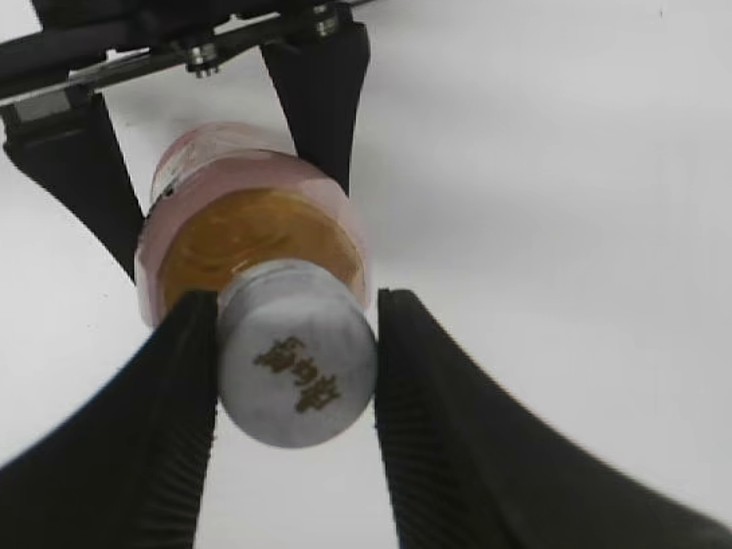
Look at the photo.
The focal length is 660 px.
Prompt: What's the straight-line gap from fingertip to the white cap @ 297,368, in centimetres?
Response: 1.3cm

